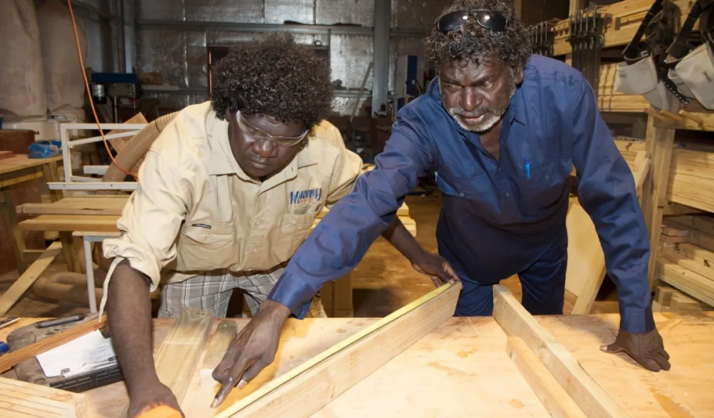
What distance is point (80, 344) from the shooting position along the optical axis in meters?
1.36

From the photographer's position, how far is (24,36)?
17.4 feet

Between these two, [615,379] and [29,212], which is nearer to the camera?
[615,379]

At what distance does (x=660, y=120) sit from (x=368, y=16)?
23.7ft

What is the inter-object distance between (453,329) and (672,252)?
2.39 m

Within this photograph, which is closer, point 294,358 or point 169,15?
point 294,358

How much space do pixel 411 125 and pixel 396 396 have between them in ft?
2.84

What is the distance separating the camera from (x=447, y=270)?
1778 millimetres

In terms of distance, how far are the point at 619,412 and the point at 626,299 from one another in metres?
0.47

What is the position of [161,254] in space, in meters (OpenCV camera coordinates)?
(-0.53, 0.12, 1.38)

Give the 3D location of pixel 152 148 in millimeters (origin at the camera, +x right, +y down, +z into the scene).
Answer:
(-616, -182, 1522)

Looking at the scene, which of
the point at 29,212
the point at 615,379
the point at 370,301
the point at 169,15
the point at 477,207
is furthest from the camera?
the point at 169,15

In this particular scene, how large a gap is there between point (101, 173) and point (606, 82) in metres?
3.82

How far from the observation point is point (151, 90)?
8711mm

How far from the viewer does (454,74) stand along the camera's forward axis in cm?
147

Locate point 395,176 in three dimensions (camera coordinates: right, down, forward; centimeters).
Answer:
(12, -10, 152)

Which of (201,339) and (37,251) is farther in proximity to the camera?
(37,251)

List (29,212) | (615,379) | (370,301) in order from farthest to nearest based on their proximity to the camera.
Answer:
(370,301) → (29,212) → (615,379)

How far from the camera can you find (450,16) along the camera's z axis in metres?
1.49

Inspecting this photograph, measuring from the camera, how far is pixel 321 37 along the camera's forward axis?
30.2ft

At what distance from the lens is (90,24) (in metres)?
7.93

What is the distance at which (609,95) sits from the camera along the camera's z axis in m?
3.35

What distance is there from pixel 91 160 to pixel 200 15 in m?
3.72
